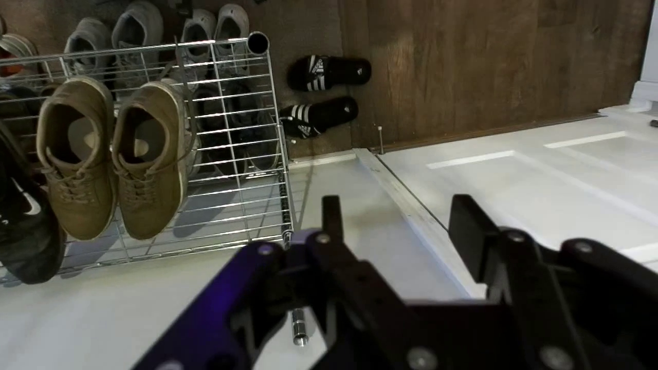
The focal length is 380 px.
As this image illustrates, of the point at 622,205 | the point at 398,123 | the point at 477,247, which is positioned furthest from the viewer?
the point at 398,123

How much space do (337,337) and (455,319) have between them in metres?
0.030

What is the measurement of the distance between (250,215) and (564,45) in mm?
910

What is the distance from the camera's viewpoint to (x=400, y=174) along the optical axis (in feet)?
2.885

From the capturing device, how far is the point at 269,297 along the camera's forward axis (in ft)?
0.369

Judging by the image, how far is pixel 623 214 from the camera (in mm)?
694

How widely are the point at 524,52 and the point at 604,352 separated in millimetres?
1062

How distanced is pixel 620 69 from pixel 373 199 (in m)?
0.825

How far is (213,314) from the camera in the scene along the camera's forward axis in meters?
0.092

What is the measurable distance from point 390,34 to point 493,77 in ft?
0.999

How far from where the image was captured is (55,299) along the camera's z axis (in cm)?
57.9

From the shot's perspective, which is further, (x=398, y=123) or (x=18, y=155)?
(x=398, y=123)

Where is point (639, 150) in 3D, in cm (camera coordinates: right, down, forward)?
(73.3, -8.6, 89.6)

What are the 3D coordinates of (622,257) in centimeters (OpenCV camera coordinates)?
(8.8, 2.2, 11.4)

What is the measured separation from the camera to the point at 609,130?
1.008 metres

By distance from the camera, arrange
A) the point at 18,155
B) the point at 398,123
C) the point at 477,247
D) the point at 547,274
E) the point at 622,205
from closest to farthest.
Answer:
the point at 547,274 → the point at 477,247 → the point at 18,155 → the point at 622,205 → the point at 398,123

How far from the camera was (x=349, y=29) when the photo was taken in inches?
34.41

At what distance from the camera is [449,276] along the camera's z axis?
1.969 feet

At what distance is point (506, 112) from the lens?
3.369 feet

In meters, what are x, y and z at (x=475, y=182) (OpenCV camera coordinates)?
(0.317, -0.010, 0.825)

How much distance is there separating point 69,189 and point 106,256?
221 millimetres

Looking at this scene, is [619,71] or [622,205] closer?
[622,205]

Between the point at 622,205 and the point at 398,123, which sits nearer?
the point at 622,205
